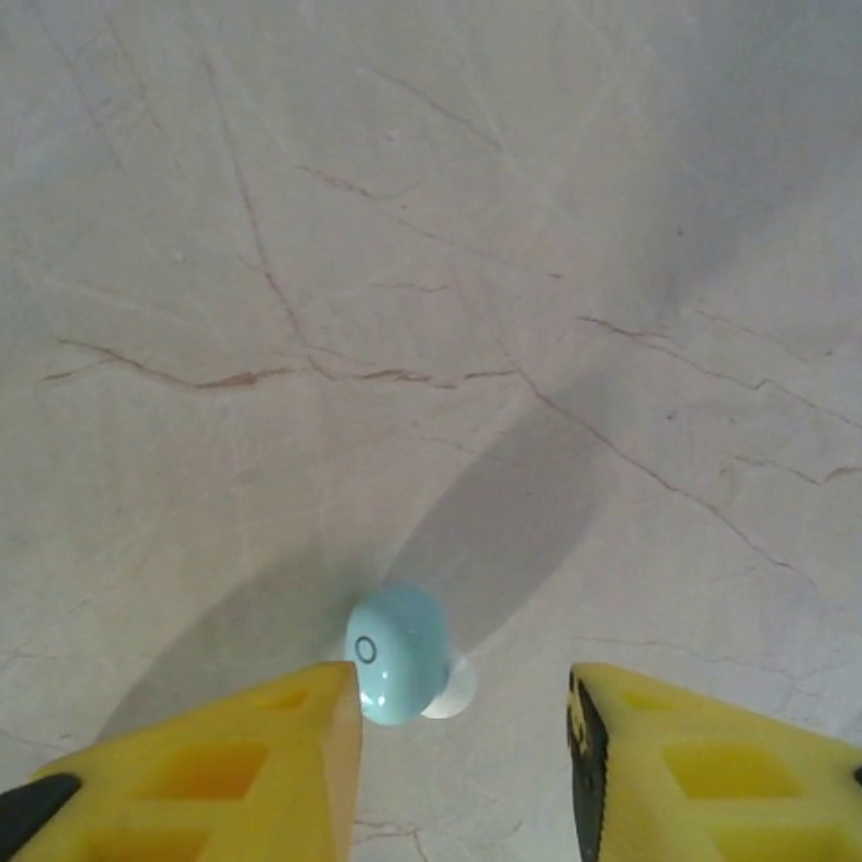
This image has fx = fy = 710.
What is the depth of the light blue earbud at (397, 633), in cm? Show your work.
Physical size ≈ 2.1 cm
Edge pixels: (382, 585), (424, 715)
Size in pixels = √((424 − 382)² + (715 − 585)²) = 137 px
Depth = focal length × physical size ÷ size in pixels = 710 × 2.1 ÷ 137 = 10.9 cm
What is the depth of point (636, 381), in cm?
13.3
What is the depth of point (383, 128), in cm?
10.3
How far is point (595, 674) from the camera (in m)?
0.085
